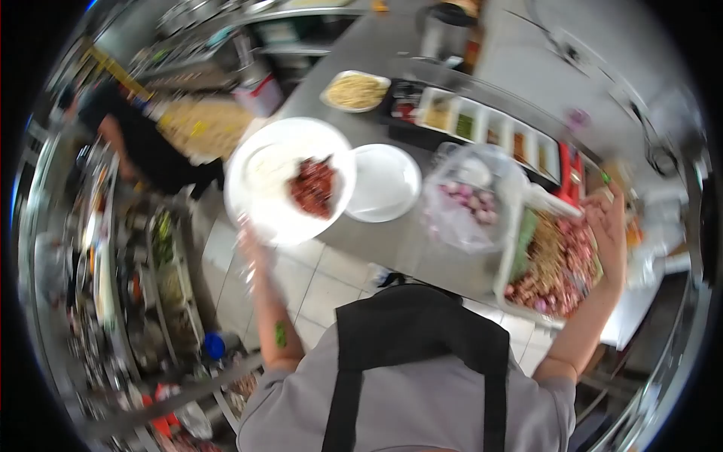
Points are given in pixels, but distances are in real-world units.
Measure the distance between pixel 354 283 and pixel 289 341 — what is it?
87.1 cm

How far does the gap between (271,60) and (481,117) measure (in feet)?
5.354

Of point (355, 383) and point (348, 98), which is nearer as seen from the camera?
point (355, 383)

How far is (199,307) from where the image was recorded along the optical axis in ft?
4.029

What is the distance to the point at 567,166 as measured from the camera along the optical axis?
0.397m

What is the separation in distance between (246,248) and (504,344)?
423mm

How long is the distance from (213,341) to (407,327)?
1.362 meters

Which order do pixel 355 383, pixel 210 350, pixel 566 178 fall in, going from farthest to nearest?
pixel 210 350
pixel 566 178
pixel 355 383

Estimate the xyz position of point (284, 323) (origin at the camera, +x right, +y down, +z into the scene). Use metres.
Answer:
(-0.146, 0.165, 0.375)

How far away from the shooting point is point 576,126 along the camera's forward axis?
0.364 m

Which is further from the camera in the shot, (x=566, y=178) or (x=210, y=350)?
(x=210, y=350)

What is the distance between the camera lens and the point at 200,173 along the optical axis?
60.36 inches

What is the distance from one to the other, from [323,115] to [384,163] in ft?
0.965

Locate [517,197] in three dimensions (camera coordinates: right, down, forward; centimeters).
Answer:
(28.9, -6.5, 36.6)

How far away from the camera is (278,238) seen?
1.321 feet

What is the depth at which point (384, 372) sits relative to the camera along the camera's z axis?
0.213 m

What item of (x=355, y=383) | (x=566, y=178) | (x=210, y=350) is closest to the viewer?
(x=355, y=383)

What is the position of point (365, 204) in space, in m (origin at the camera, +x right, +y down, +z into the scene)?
(-0.001, -0.058, 0.488)

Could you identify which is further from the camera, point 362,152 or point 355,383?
point 362,152

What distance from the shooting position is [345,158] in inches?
16.95

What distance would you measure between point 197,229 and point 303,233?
5.098 feet

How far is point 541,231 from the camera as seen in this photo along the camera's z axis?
342 mm

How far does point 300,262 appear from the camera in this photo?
1352 mm
